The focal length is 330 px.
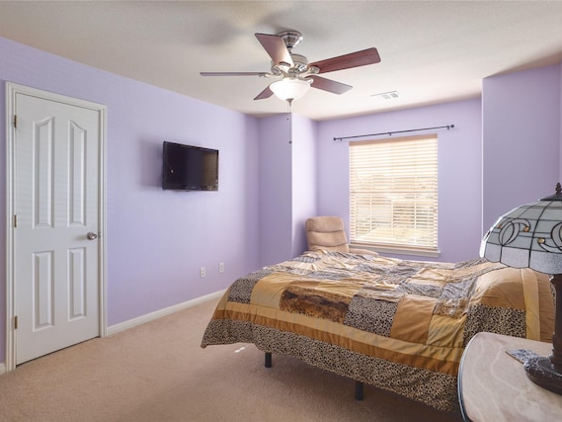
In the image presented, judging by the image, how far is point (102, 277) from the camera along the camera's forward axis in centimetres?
311

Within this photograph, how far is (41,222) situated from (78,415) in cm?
153

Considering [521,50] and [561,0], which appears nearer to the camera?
[561,0]

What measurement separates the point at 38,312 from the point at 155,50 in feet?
7.61

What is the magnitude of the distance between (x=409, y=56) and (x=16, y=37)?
120 inches

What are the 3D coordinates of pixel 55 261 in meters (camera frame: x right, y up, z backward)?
(-1.91, -0.43, -2.81)

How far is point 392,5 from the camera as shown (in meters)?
2.05

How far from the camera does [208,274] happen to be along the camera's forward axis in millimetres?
4238

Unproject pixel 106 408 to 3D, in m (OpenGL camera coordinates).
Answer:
(-1.09, -1.23, -2.06)

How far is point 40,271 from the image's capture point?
271 centimetres

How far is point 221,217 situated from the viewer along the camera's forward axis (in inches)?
173

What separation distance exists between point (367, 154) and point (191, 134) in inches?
97.1

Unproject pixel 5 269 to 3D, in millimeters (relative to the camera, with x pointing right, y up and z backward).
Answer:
(-2069, -437, -2484)

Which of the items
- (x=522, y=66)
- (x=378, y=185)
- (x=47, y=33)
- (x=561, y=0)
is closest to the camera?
(x=561, y=0)

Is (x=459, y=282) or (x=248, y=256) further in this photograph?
(x=248, y=256)

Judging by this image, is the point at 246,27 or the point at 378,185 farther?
the point at 378,185

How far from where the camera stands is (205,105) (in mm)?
4121

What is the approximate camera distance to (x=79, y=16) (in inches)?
84.7

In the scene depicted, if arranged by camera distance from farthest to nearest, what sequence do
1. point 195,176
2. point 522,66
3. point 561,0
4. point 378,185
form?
point 378,185, point 195,176, point 522,66, point 561,0

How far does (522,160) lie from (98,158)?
394cm

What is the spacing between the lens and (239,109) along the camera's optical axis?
14.6 feet

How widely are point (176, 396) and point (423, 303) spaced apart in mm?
1677

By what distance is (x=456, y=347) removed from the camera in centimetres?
168
